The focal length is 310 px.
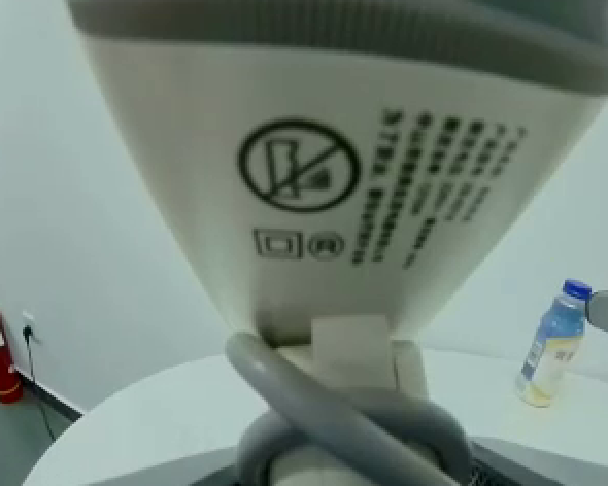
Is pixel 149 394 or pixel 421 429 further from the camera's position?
pixel 149 394

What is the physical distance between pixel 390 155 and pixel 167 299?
0.785 metres

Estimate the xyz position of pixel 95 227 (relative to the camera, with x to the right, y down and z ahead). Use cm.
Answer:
(-55.1, -5.3, 78.7)

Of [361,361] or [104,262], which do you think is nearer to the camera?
[361,361]

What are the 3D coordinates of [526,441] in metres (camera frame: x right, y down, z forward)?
(0.282, 0.256, 0.284)

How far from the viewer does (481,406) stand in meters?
0.357

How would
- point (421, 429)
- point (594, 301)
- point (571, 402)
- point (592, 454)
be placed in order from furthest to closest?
point (571, 402) → point (592, 454) → point (594, 301) → point (421, 429)

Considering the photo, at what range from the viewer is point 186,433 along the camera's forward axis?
0.310 metres

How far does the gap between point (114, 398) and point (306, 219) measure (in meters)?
0.426

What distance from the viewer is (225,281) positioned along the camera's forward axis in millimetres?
75

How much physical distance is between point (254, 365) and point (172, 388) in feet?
1.247

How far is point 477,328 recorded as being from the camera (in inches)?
19.48

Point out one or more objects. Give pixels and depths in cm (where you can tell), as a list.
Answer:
- hair dryer (353,79)
- grey cord (365,433)
- bottle (553,342): 33.1 cm
- desk (153,417): 32.8 cm

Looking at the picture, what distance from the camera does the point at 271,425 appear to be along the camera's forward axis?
0.221 ft

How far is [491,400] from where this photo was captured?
14.52 inches

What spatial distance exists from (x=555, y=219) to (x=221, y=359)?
0.588m

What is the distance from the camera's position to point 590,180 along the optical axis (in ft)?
1.271

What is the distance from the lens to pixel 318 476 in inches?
2.38
